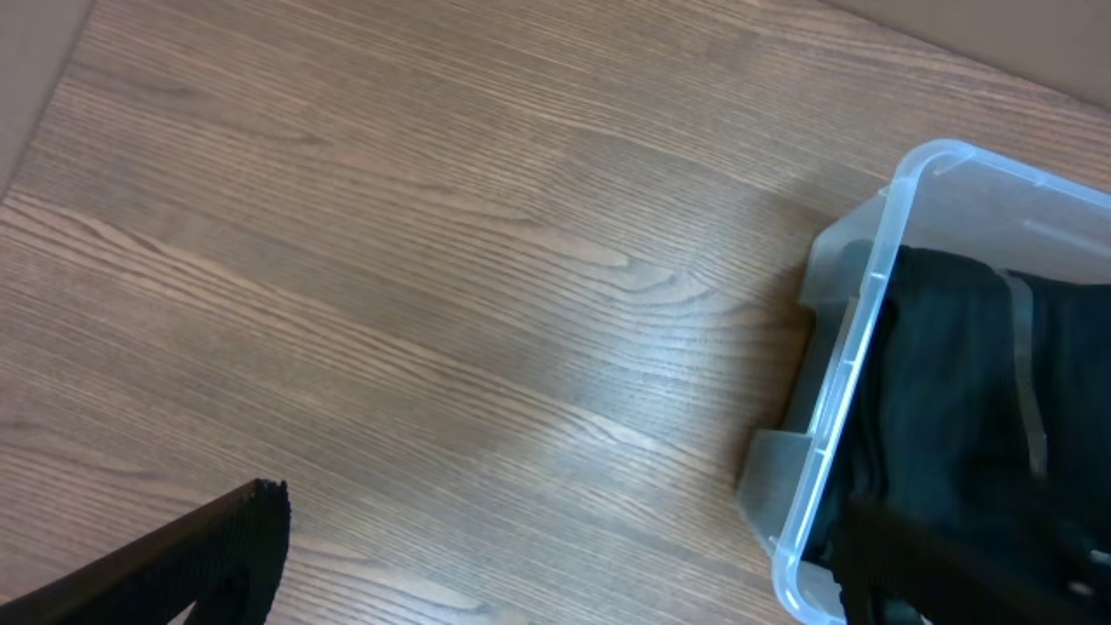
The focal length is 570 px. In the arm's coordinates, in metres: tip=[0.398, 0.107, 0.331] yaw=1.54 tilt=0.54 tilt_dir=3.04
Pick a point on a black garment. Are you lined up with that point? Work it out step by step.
Black garment: at (934, 445)
Spot straight below the gripper: (540, 394)
Error right in the picture ~ 0.226 m
Error up in the picture ~ -0.020 m
Picture right, in the arm's axes = (cos(yaw), sin(yaw)) = (cos(1.54), sin(1.54)) = (0.031, 1.000)
Picture up, in the arm's axes = (-sin(yaw), cos(yaw)) = (-1.000, 0.031)
Move = error right * picture right + error up * picture up = 0.226 * (0.031, 1.000) + (-0.020) * (-1.000, 0.031) = (0.027, 0.225) m
New position = tip + move = (0.398, 0.107) + (0.027, 0.225) = (0.425, 0.332) m
Length of the move = sqrt(0.027**2 + 0.225**2) = 0.227 m
Lined up (within 0.02 m)? 0.227 >= 0.02, so no
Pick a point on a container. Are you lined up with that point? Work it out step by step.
Container: at (974, 205)
Spot straight below the gripper: (540, 394)
Error right in the picture ~ 0.267 m
Error up in the picture ~ 0.124 m
Picture right, in the arm's axes = (cos(yaw), sin(yaw)) = (cos(1.54), sin(1.54)) = (0.031, 1.000)
Picture up, in the arm's axes = (-sin(yaw), cos(yaw)) = (-1.000, 0.031)
Move = error right * picture right + error up * picture up = 0.267 * (0.031, 1.000) + 0.124 * (-1.000, 0.031) = (-0.116, 0.271) m
New position = tip + move = (0.398, 0.107) + (-0.116, 0.271) = (0.282, 0.378) m
Length of the move = sqrt((-0.116)**2 + 0.271**2) = 0.295 m
Lined up (within 0.02 m)? 0.295 >= 0.02, so no
